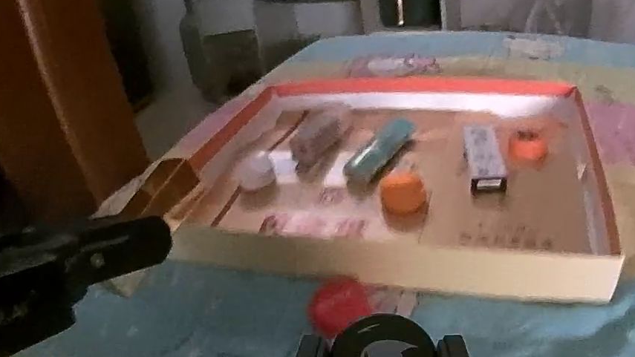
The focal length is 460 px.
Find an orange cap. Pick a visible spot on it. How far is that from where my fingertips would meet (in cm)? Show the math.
Where the fingertips would meet: pixel (389, 356), depth ≈ 12.9 cm
Orange cap: pixel (404, 192), depth ≈ 29.8 cm
Ahead = object depth - fingertip depth = 29.8 - 12.9 = 16.9 cm
Right of the fingertips ≈ 1.1 cm
Down from the fingertips ≈ -6.1 cm
Distance = sqrt(ahead^2 + right^2 + down^2) = sqrt(16.9^2 + 1.1^2 + (-6.1)^2) = 18.0 cm
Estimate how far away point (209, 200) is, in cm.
34.4
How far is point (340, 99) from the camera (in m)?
0.435
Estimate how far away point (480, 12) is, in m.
1.947
